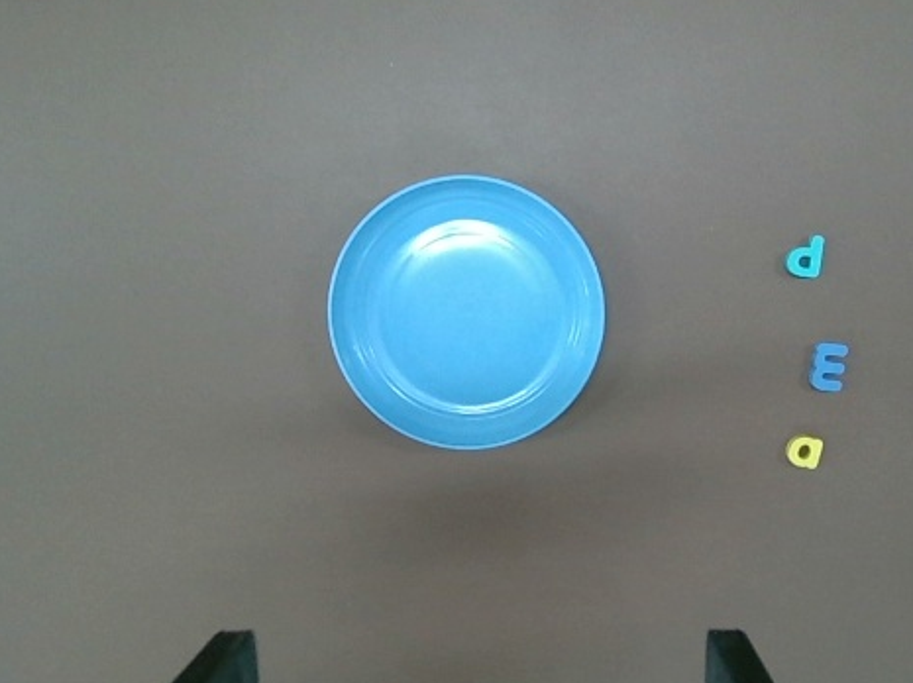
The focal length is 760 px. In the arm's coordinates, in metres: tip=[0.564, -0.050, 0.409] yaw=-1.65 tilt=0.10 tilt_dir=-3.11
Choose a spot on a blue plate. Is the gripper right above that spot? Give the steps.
Blue plate: at (468, 297)
Spot straight below the gripper: (511, 340)
Error right in the image ≈ -0.032 m
Error up in the image ≈ 0.033 m
Image right, in the arm's axes = (cos(yaw), sin(yaw)) = (cos(-1.65), sin(-1.65)) = (-0.079, -0.997)
Image up, in the arm's axes = (-sin(yaw), cos(yaw)) = (0.997, -0.079)
Move = error right × image right + error up × image up = -0.032 × (-0.079, -0.997) + 0.033 × (0.997, -0.079) = (0.035, 0.029) m
New position = tip + move = (0.564, -0.050) + (0.035, 0.029) = (0.599, -0.021) m
Distance to move = √(0.035² + 0.029²) = 0.045 m
Lined up (within 0.02 m)? 0.045 ≥ 0.02, so no
